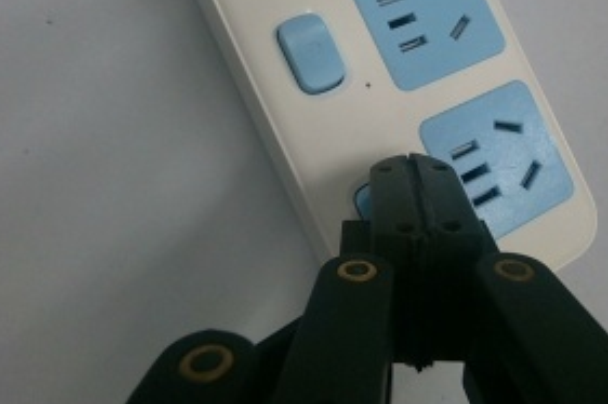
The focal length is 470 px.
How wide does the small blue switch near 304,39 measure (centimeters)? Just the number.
1.2
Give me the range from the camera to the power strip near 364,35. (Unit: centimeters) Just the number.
11.7
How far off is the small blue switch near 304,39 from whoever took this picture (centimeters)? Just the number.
11.3
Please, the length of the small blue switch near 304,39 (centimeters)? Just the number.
1.9
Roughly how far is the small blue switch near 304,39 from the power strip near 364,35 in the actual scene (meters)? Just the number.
0.015
